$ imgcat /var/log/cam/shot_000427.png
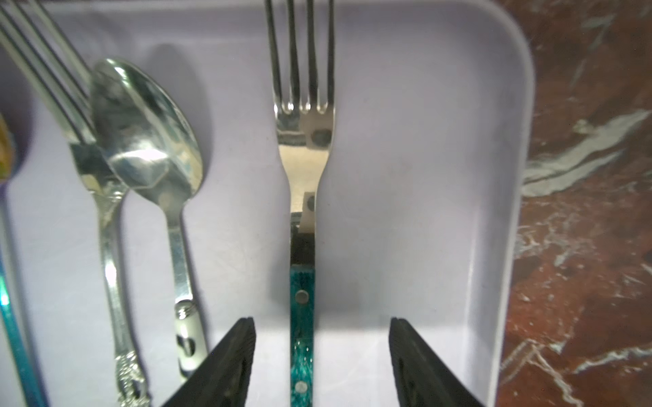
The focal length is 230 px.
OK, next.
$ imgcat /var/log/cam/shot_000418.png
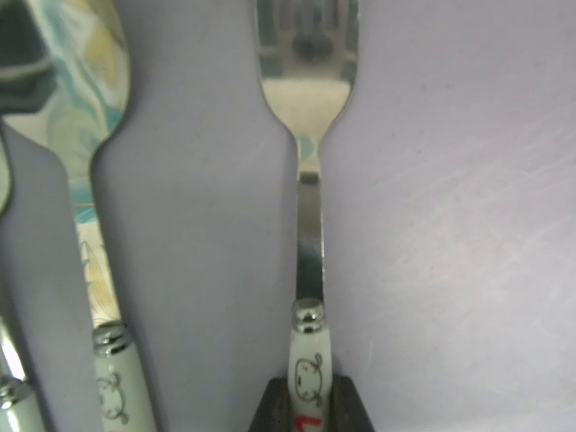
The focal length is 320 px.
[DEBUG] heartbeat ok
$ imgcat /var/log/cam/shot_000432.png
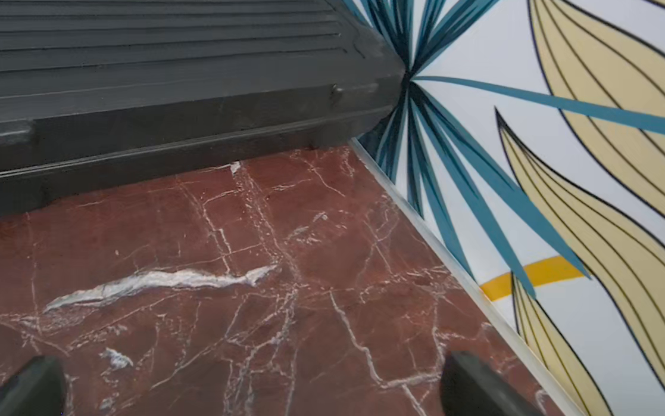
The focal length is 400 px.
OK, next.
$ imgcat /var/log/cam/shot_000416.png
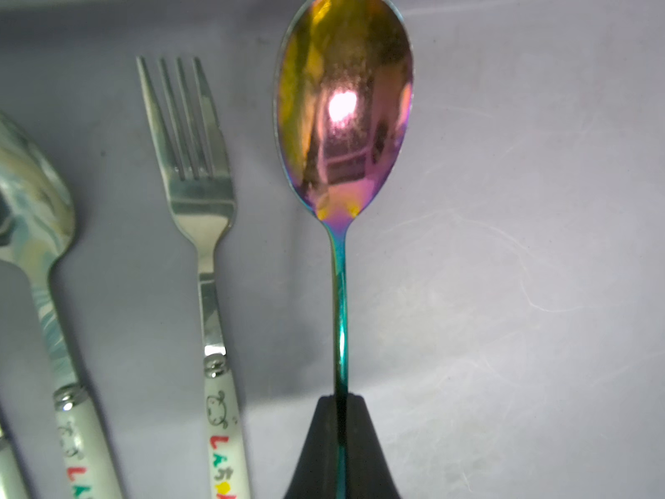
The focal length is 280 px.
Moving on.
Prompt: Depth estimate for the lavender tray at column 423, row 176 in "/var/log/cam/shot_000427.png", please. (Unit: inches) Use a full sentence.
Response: Looking through the camera, the lavender tray at column 423, row 176 in "/var/log/cam/shot_000427.png" is about 4 in away.

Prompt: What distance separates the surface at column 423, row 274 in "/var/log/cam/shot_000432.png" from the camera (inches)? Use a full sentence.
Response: The estimated depth of the surface at column 423, row 274 in "/var/log/cam/shot_000432.png" from the camera is 12 in.

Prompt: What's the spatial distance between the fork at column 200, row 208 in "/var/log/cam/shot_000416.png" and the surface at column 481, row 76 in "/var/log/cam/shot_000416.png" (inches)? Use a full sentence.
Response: Measured in 3D, the distance from the fork at column 200, row 208 in "/var/log/cam/shot_000416.png" to the surface at column 481, row 76 in "/var/log/cam/shot_000416.png" is 5 in.

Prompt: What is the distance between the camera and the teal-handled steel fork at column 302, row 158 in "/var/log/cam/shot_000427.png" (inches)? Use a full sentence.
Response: The teal-handled steel fork at column 302, row 158 in "/var/log/cam/shot_000427.png" is at a depth of 4 in.

